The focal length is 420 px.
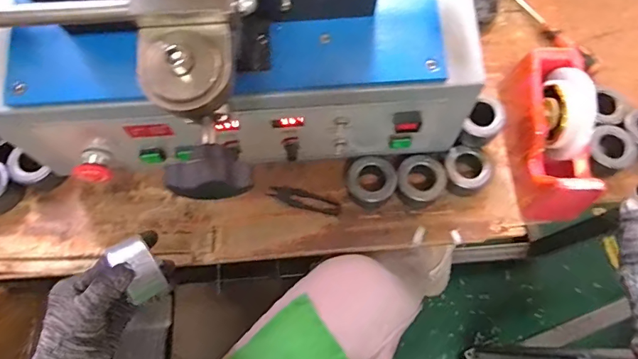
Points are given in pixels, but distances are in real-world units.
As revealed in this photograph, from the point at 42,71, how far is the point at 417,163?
1.371 ft

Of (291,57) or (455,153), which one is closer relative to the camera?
(291,57)

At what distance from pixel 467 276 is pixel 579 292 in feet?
0.962

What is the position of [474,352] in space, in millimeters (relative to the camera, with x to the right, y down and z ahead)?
(362, 400, 993)

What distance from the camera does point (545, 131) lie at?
1.615ft

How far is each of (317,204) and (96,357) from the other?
28.2cm

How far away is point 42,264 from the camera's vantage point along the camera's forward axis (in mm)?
542

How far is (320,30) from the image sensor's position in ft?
1.349

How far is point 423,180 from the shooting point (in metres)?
0.557

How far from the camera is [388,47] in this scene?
408mm

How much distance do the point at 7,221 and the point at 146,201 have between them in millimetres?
175

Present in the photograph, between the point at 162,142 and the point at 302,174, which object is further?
the point at 302,174

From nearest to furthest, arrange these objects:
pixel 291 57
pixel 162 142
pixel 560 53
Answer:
pixel 291 57
pixel 162 142
pixel 560 53

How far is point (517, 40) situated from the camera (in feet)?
2.066

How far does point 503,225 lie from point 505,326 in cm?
63.7

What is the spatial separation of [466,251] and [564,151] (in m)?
0.698

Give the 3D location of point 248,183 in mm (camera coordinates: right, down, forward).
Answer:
(-54, 2, 328)

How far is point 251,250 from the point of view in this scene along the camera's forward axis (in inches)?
21.14

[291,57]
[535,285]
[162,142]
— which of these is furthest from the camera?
[535,285]

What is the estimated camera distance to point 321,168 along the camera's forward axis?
1.849 feet

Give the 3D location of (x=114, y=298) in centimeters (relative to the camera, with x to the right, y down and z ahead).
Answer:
(-18.3, 10.6, 39.3)

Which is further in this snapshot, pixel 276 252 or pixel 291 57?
pixel 276 252

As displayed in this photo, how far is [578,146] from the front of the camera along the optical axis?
482mm
